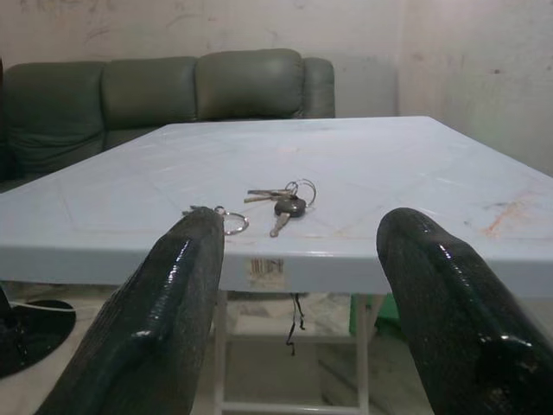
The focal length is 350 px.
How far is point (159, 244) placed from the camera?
0.246 ft

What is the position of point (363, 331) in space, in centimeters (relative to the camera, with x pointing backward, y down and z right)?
(-82.6, 30.3, 20.7)

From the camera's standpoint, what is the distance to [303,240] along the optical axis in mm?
327

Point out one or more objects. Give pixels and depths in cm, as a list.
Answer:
- keys [279, 205]: 38.2 cm

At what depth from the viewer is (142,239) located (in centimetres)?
33.6

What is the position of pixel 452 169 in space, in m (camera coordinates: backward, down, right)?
(-0.536, -0.052, 0.271)

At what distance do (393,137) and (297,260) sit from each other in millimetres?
556

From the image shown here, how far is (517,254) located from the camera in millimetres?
288

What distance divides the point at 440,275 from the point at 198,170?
54.1 cm

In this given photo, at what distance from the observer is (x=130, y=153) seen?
28.49 inches

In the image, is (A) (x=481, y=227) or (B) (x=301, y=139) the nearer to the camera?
(A) (x=481, y=227)

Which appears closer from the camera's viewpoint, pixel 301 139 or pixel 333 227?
pixel 333 227

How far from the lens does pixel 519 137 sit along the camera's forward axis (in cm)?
90.1

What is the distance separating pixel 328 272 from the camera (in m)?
0.301

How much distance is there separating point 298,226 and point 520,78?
0.878 metres

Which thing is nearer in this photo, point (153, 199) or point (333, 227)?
point (333, 227)

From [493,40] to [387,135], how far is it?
53.8 cm

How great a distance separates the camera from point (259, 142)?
77.4 cm
